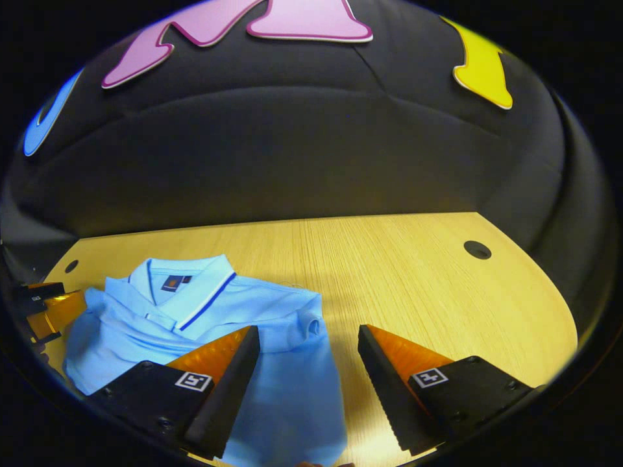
Prompt: For this image, determine the depth of the spot at (406, 119). Tell me briefly.
Response: It's about 23.0 centimetres away.

Prompt: Compared to the spot at (324, 111), how much farther from the lens is the spot at (188, 267)? Tell me briefly.
Response: 3.3 centimetres.

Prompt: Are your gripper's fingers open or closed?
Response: They are open, with a gap between them.

Prompt: How far into the scene is the wooden counter at (407, 272), counting from the camera? Tell me briefly.
Response: Around 24.3 centimetres.

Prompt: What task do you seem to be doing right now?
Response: I seem to be handling or folding a piece of clothing on a table.

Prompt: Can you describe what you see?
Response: A light blue collared shirt lies on a light wooden table in front of a black cloth backdrop with colourful cut-out shapes, with black and orange gripper fingers in the foreground.

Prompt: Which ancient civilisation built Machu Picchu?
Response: The Inca built Machu Picchu in the 15th century.

